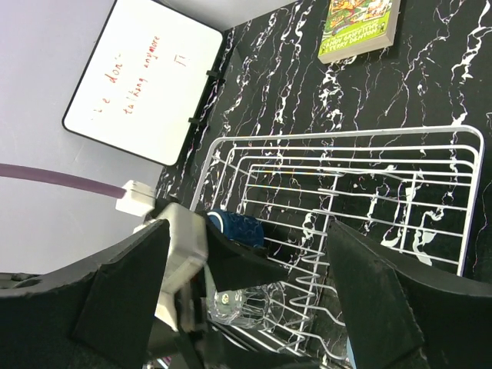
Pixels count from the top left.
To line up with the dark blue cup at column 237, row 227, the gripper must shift left.
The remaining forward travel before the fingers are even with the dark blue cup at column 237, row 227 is 18 centimeters.
